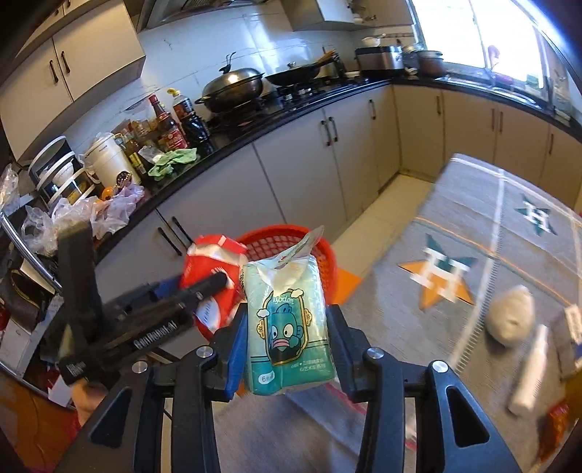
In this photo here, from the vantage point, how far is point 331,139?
0.935m

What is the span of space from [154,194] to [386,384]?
0.691 m

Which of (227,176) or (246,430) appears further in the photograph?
(227,176)

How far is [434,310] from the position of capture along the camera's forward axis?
0.191 metres

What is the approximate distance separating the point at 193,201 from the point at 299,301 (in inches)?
25.69

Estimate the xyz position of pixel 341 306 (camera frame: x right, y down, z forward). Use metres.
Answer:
(0.059, 0.060, 0.232)

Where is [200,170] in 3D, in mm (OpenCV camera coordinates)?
(-269, -250, 624)

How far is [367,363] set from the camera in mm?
71

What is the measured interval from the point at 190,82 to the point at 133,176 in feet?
2.055

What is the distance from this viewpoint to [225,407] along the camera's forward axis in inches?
7.32

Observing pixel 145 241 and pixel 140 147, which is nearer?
pixel 145 241

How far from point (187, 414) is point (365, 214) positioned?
1.446 metres

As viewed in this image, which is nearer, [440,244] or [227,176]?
[440,244]

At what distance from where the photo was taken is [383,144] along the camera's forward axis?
123.6cm

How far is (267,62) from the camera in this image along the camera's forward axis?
1.035 metres

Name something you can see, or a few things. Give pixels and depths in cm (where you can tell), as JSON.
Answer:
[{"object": "cloth-covered desk", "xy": [473, 218], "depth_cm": 24.5}, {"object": "white tube", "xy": [529, 375]}, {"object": "basket", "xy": [324, 255], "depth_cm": 28.7}, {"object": "black kitchen counter", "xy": [250, 134], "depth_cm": 68.3}, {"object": "lidded wok", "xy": [233, 87], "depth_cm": 73.0}, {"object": "red carton", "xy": [211, 269], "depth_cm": 21.0}]

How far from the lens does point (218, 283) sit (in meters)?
0.198

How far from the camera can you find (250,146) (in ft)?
2.308
